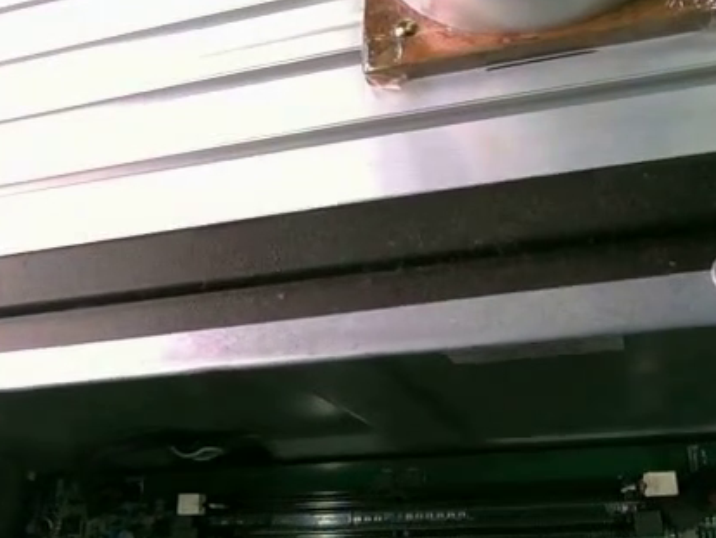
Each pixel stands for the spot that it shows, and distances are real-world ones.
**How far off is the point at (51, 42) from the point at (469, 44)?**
229 millimetres

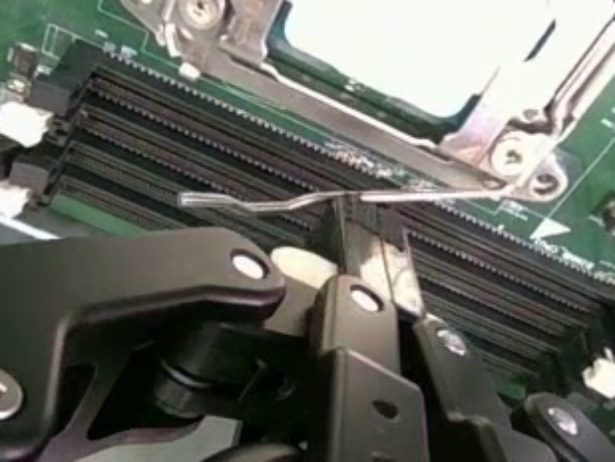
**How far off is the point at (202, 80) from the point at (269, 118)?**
16 millimetres

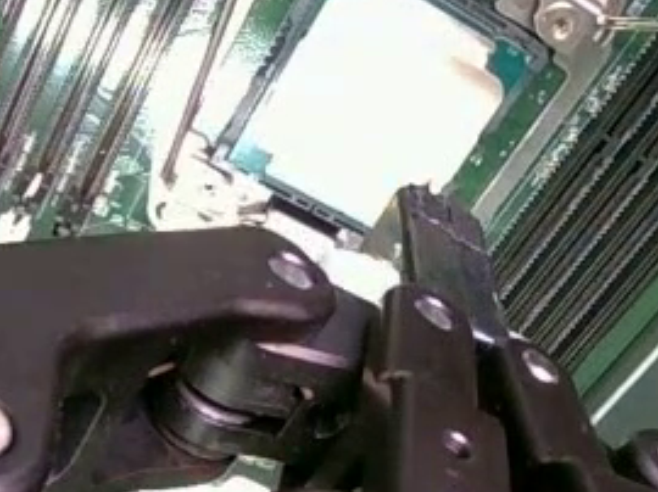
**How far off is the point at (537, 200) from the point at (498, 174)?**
11 millimetres

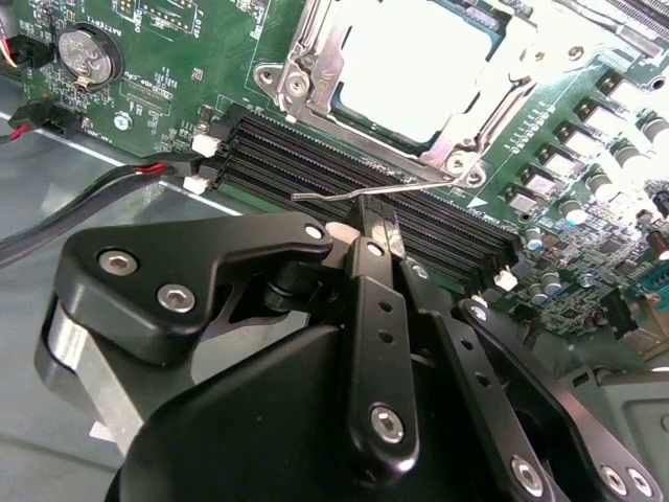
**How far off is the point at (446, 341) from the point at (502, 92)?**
97 millimetres

